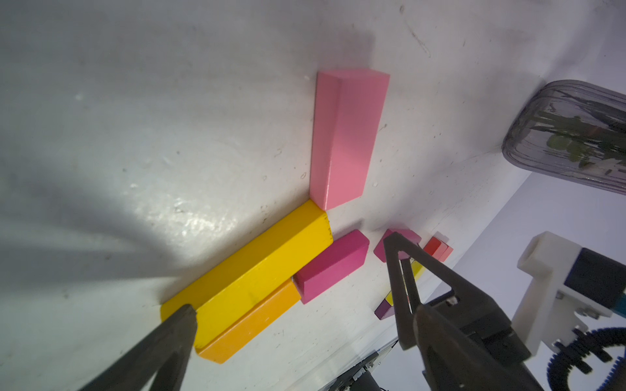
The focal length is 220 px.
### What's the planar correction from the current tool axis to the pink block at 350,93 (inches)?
It's 0.6 inches right and 3.2 inches up.

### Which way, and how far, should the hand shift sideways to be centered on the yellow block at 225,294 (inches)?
Something like 1.5 inches left.

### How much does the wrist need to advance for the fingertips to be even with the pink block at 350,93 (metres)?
About 0.028 metres along the axis.

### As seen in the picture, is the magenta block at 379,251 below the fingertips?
No.

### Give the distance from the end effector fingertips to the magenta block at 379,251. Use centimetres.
13.5 centimetres from the fingertips.

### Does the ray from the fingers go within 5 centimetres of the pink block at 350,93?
no

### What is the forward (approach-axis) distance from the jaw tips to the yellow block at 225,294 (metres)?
Something like 0.010 metres.

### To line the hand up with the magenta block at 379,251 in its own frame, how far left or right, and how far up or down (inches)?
Shift 2.7 inches right and 2.2 inches down.

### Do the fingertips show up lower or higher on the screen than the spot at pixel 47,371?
The fingertips are higher in the picture.

